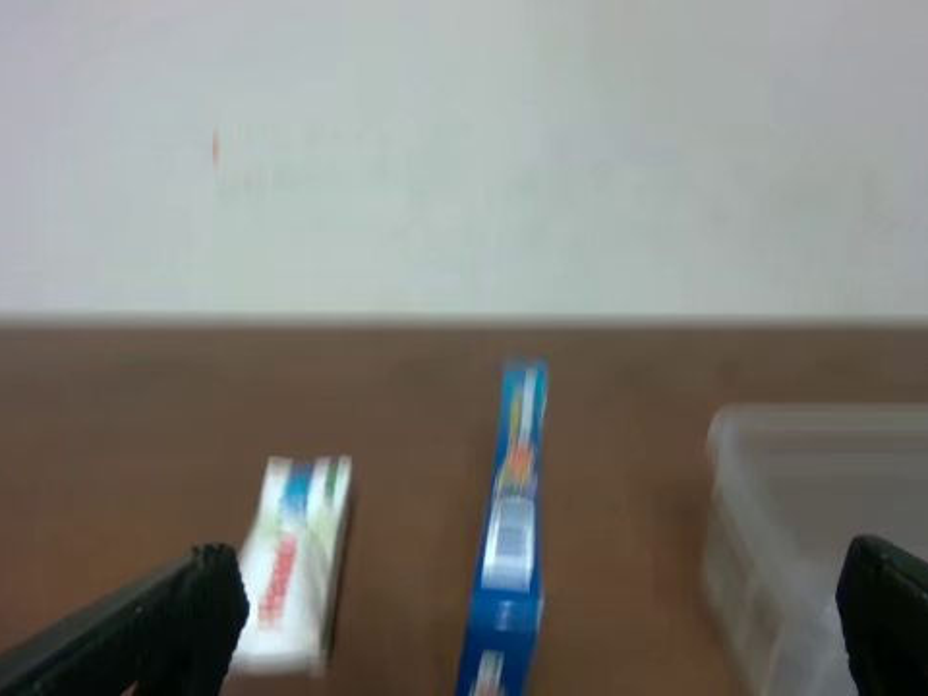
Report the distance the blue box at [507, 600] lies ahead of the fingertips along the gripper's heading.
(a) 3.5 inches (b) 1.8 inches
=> a
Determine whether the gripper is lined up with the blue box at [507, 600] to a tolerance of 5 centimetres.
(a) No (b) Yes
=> a
